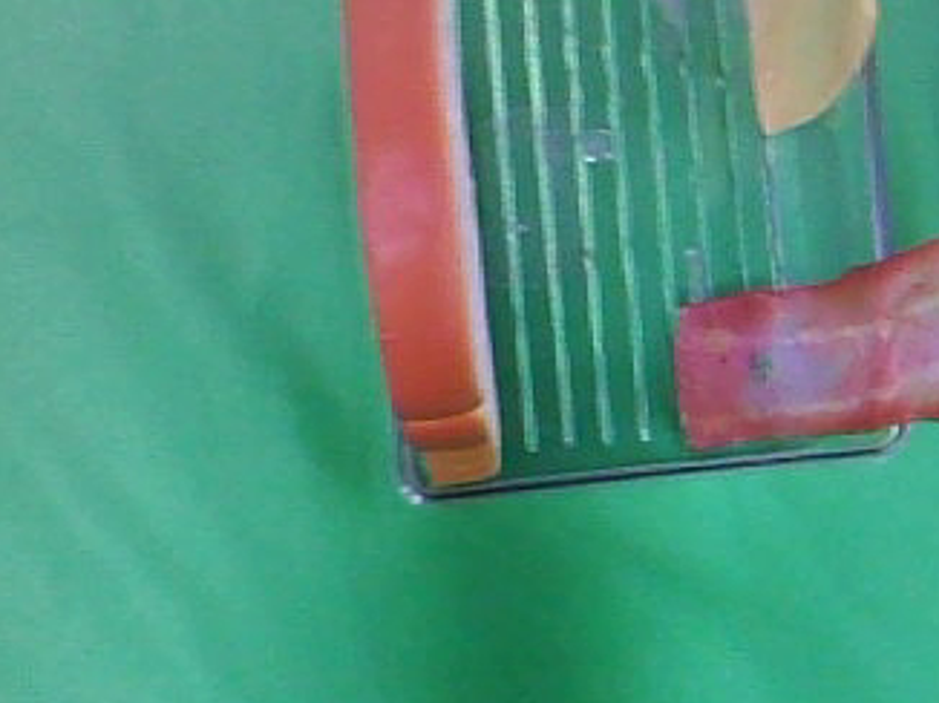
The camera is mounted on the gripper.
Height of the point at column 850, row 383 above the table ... 4.5 centimeters
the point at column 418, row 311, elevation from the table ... 11.7 centimeters
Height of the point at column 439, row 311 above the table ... 11.7 centimeters
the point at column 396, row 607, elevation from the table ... 0.0 centimeters
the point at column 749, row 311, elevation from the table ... 3.0 centimeters
